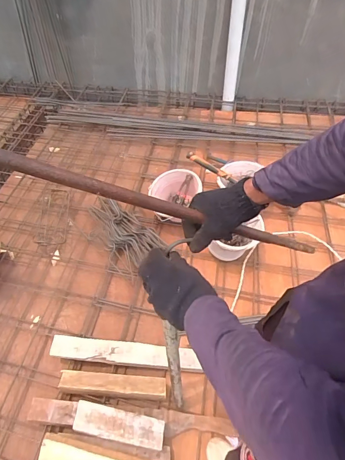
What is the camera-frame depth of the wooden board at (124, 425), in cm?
92.3
